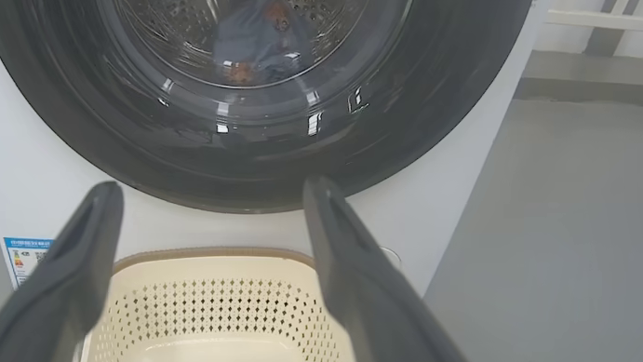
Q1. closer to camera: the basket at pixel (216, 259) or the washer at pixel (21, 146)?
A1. The washer is nearer the lens.

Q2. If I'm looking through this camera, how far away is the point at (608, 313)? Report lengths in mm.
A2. 775mm or so.

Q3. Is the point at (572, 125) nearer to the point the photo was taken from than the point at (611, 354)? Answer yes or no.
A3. No

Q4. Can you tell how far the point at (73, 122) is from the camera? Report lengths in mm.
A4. Its depth is about 397mm.

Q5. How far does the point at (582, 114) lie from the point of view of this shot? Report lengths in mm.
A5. About 1389mm from the camera.

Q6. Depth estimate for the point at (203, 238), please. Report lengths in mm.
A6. It's about 557mm away.

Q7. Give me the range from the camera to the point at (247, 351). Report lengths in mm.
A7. Roughly 609mm from the viewpoint.

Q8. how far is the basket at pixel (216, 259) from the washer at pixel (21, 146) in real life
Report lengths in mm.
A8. Roughly 258mm.

